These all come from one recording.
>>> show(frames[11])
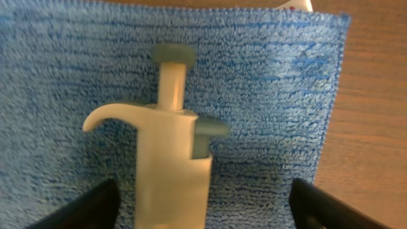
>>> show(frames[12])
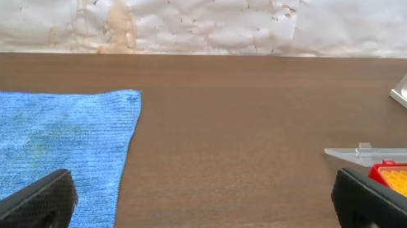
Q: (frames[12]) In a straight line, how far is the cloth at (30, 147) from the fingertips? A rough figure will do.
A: Around 33 centimeters.
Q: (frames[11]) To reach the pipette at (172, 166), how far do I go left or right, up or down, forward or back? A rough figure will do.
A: Left by 1 centimeter, up by 2 centimeters, back by 1 centimeter.
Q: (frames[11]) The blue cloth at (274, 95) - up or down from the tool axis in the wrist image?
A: Up.
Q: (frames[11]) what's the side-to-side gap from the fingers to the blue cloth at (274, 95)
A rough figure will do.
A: Right by 3 centimeters.
